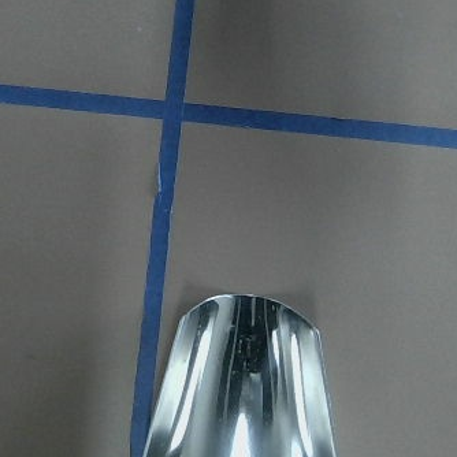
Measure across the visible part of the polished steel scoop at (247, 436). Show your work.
Physical size: about 9.2 cm
Opposite edges: (148, 436), (333, 436)
Size in pixels = 333 - 148 = 185 px
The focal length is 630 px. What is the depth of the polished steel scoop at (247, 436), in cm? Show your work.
Depth = focal length * physical size / size in pixels = 630 * 9.2 / 185 = 31.3 cm
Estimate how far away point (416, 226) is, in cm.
33.6
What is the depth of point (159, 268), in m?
0.336
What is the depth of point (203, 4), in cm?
33.6
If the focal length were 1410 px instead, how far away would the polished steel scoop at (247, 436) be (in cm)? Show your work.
Depth = focal length * physical size / size in pixels = 1410 * 9.2 / 185 = 70.1 cm
